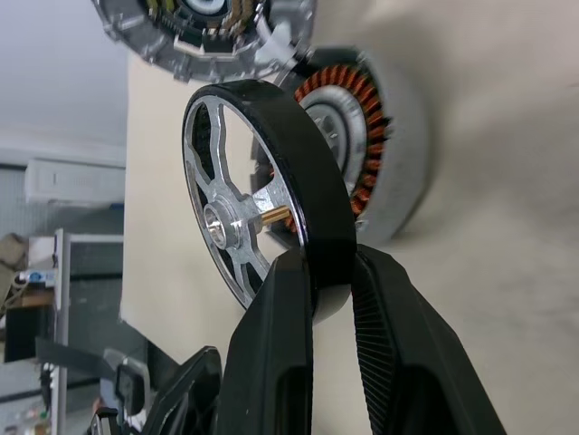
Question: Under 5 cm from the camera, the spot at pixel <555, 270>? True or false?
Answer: False

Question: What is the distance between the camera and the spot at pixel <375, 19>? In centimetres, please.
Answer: 16.7 cm

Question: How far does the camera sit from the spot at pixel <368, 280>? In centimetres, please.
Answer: 7.6 cm

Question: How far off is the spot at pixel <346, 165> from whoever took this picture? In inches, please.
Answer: 5.7 in

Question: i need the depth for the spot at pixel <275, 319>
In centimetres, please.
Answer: 6.5 cm

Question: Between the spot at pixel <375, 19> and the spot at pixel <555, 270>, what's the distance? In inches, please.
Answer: 5.1 in

